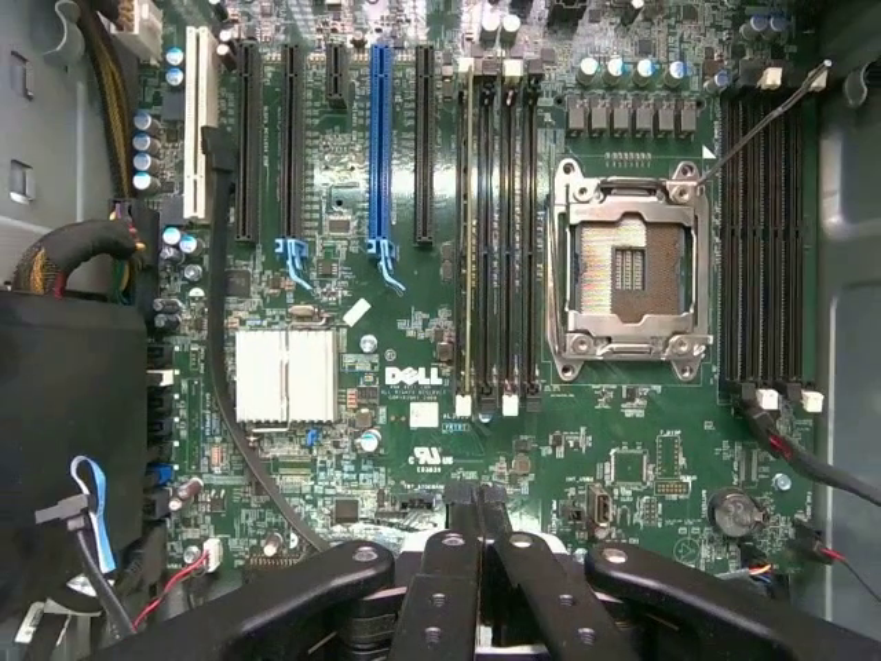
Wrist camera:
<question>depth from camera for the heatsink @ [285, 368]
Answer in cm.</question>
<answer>It's about 24.8 cm away.</answer>
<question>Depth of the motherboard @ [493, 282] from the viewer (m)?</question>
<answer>0.252 m.</answer>
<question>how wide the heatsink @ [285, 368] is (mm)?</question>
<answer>Maybe 46 mm.</answer>
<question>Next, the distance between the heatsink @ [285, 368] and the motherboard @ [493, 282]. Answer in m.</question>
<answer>Just about 0.103 m.</answer>
